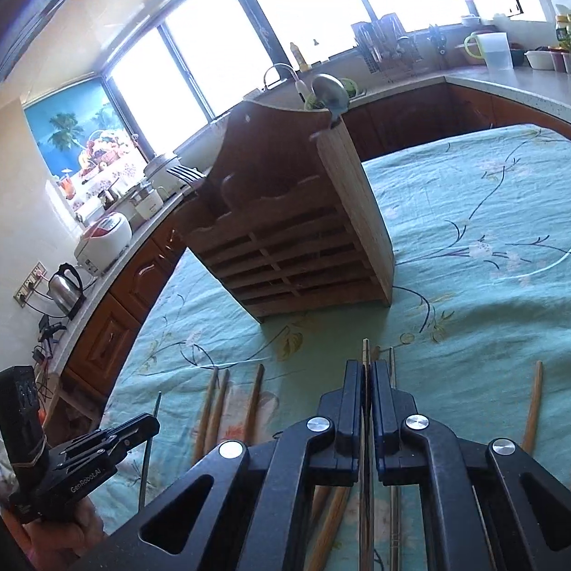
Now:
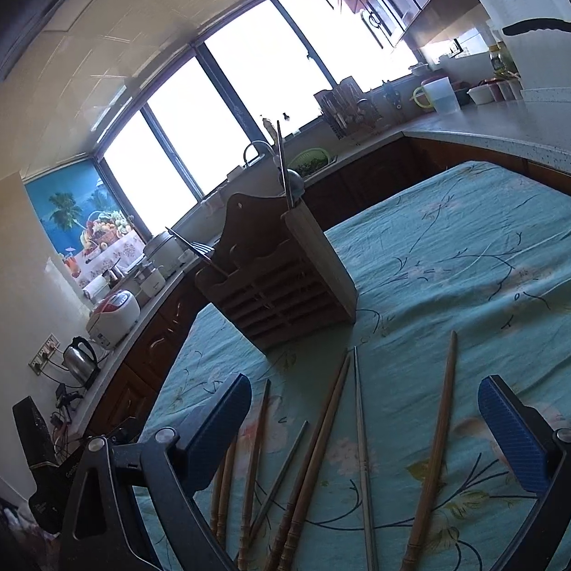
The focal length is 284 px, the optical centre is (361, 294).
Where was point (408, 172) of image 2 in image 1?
[442, 120]
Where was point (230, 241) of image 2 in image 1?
[225, 169]
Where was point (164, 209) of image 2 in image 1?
[170, 128]
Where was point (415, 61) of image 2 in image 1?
[467, 12]
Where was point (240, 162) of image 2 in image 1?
[259, 85]
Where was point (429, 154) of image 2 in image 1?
[472, 106]
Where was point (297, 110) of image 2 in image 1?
[329, 39]
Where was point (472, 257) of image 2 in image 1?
[557, 250]
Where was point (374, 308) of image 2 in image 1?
[420, 290]
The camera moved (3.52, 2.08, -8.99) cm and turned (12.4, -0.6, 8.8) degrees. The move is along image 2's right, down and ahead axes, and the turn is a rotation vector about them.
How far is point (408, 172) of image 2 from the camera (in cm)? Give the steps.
Same point in image 1: (442, 120)
Lens distortion: too large to triangulate
Depth ≈ 115.4 cm
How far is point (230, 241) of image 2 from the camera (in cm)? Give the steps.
Same point in image 1: (225, 169)
Lens distortion: too large to triangulate
Depth ≈ 30.0 cm
